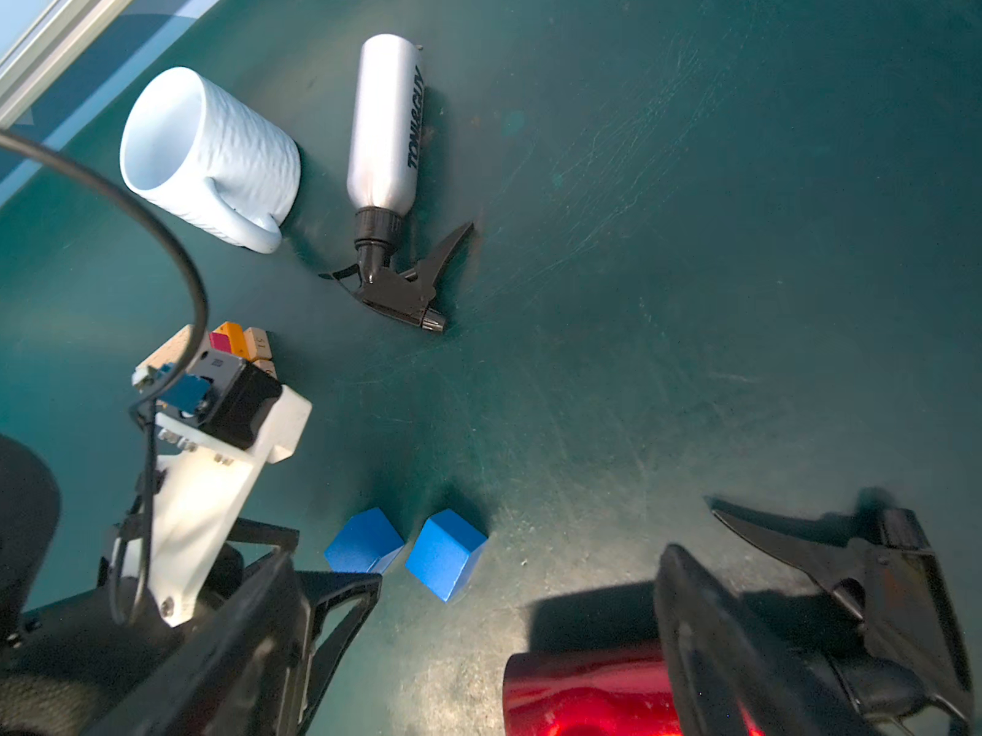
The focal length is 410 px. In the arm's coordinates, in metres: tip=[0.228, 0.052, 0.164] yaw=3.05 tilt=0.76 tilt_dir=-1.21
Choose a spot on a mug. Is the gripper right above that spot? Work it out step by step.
Mug: pixel (229, 160)
Where the gripper would land: (565, 487)
Offset right in the picture ≈ -0.213 m
Offset up in the picture ≈ 0.203 m
Picture right, in the arm's axes = (cos(yaw), sin(yaw)) = (cos(3.05), sin(3.05)) = (-0.996, 0.091)
Picture up, in the arm's axes = (-sin(yaw), cos(yaw)) = (-0.091, -0.996)
Move = offset right × picture right + offset up × picture up = -0.213 × (-0.996, 0.091) + 0.203 × (-0.091, -0.996) = (0.194, -0.222) m
Goal = tip + move = (0.228, 0.052) + (0.194, -0.222) = (0.422, -0.170) m
Distance to move = √(0.194² + (-0.222)²) = 0.295 m
Lined up (within 0.02 m)? 0.295 ≥ 0.02, so no
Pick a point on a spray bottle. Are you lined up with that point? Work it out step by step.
Spray bottle: pixel (385, 121)
Where the gripper would land: (565, 487)
Offset right in the picture ≈ -0.098 m
Offset up in the picture ≈ 0.215 m
Picture right, in the arm's axes = (cos(yaw), sin(yaw)) = (cos(3.05), sin(3.05)) = (-0.996, 0.091)
Picture up, in the arm's axes = (-sin(yaw), cos(yaw)) = (-0.091, -0.996)
Move = offset right × picture right + offset up × picture up = -0.098 × (-0.996, 0.091) + 0.215 × (-0.091, -0.996) = (0.078, -0.223) m
Goal = tip + move = (0.228, 0.052) + (0.078, -0.223) = (0.306, -0.171) m
Distance to move = √(0.078² + (-0.223)²) = 0.236 m
Lined up (within 0.02 m)? 0.236 ≥ 0.02, so no
